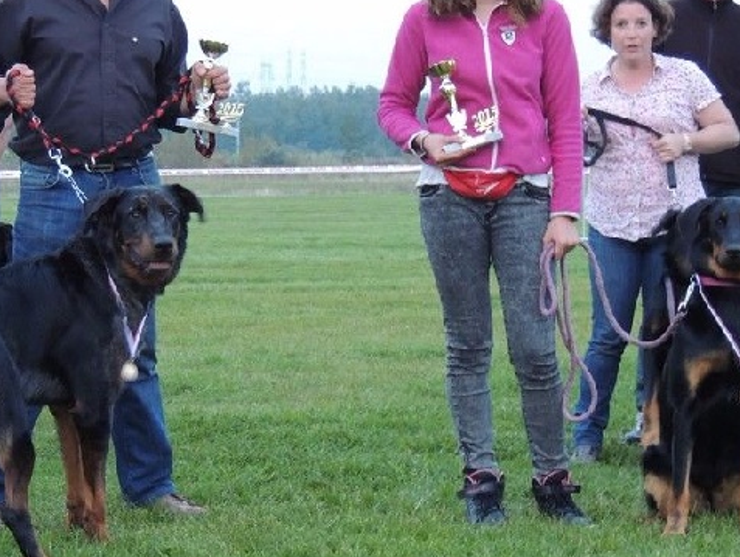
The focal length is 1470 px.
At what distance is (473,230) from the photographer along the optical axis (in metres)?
5.46

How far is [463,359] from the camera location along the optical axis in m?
5.64

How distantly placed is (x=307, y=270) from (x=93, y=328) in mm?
11264

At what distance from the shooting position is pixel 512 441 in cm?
725

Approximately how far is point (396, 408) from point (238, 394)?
1032mm

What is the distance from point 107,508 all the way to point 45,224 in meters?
1.17

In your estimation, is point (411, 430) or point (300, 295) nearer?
point (411, 430)

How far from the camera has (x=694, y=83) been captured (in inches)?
264

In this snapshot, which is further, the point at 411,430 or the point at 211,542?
the point at 411,430

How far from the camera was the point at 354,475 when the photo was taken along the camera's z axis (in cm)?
656

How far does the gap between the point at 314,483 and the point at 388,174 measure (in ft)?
119

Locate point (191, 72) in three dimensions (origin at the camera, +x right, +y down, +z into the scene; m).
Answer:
(-0.68, -0.78, 5.57)

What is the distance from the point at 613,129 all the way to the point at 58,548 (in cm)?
323

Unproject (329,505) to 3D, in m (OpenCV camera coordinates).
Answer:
(-0.16, 0.92, 6.03)

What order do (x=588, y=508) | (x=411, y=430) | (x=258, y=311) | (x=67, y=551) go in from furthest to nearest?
(x=258, y=311), (x=411, y=430), (x=588, y=508), (x=67, y=551)

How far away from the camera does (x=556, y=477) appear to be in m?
5.74

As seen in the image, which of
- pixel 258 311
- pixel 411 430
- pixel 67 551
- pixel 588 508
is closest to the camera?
pixel 67 551

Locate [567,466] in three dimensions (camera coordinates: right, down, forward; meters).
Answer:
(0.76, 0.73, 5.78)

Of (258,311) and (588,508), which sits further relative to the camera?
(258,311)

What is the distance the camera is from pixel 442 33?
544 cm

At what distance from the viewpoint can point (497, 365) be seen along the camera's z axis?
9590 mm

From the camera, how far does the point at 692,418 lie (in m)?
5.72

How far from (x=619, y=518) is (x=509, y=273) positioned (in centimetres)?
113
